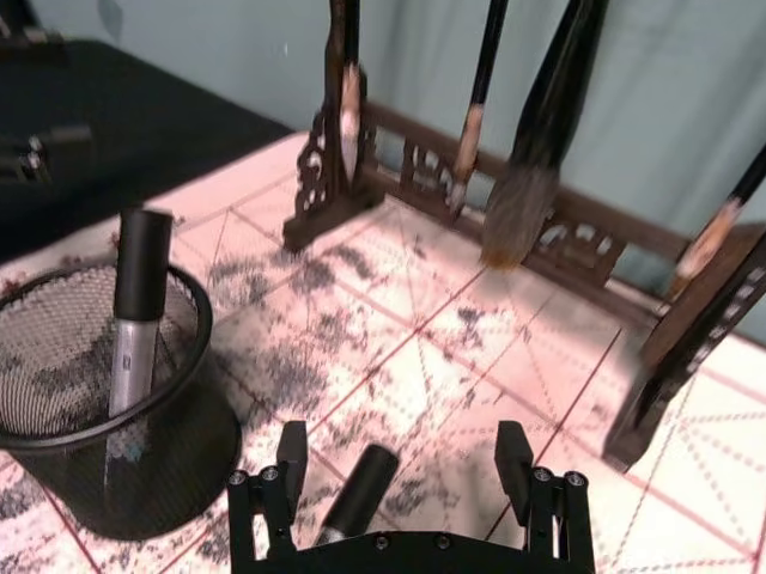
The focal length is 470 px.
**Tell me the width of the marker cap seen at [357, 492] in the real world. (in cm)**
1.8

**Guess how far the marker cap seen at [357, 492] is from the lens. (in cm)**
21.5

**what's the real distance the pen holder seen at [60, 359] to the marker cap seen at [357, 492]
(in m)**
0.175

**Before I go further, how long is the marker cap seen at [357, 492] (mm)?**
43

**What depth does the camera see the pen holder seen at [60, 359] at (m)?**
0.252

